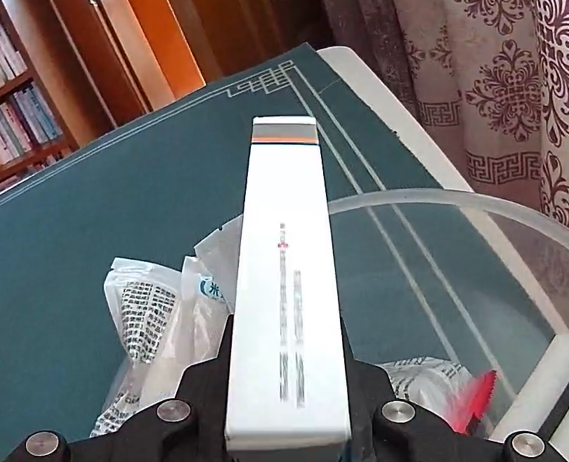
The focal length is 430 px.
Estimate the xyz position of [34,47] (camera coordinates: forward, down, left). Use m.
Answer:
(1.046, -0.541, 0.748)

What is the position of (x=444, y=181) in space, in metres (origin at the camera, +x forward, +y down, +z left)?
(0.257, -0.030, -0.100)

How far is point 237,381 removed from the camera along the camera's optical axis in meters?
0.07

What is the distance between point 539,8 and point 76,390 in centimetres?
37.0

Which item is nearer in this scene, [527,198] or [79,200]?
[79,200]

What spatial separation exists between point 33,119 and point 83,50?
0.28 m

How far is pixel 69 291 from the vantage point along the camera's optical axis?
30.9 cm

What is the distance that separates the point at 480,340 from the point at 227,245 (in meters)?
0.12

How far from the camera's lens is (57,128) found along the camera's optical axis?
1.24 meters

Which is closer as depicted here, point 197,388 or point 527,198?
point 197,388

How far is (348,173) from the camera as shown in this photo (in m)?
0.29

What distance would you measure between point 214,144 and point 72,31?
3.825 feet

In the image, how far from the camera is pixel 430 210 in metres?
0.20

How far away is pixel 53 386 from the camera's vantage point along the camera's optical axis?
23.9 cm

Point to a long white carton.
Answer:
(285, 274)

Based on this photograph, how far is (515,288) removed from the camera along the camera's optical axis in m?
0.18

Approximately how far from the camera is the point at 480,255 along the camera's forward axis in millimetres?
199

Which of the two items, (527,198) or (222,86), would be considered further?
(527,198)
